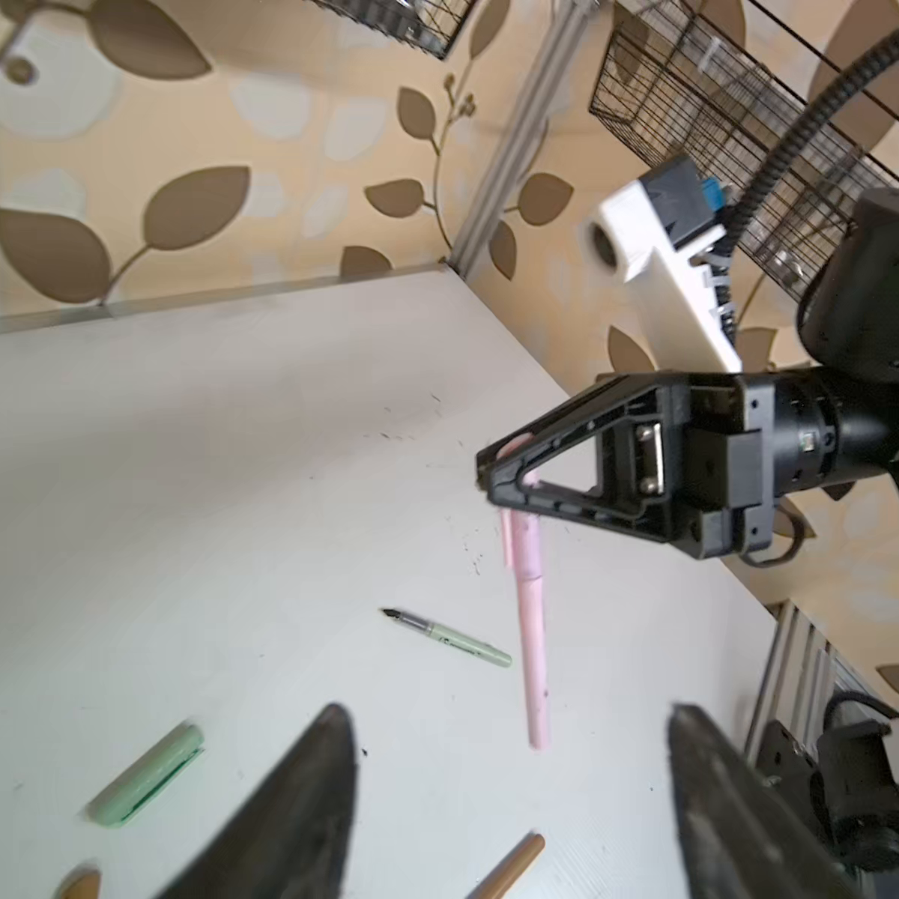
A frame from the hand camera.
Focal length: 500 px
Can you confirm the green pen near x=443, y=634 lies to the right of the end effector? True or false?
false
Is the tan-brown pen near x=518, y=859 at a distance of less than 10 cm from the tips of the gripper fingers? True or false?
false
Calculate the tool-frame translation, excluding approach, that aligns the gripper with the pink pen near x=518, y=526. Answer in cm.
right: 0.4 cm; down: 3.5 cm
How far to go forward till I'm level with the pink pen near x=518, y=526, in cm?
about 11.4 cm
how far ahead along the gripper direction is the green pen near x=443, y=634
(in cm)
about 26.0 cm
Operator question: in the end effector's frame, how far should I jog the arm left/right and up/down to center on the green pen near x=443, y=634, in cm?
left: 5.8 cm; down: 24.2 cm
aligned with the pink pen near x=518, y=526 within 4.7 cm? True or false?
true
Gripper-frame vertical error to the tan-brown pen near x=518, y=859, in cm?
down: 32.7 cm
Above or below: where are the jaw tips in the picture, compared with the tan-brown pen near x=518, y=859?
above
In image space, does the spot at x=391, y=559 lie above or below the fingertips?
above
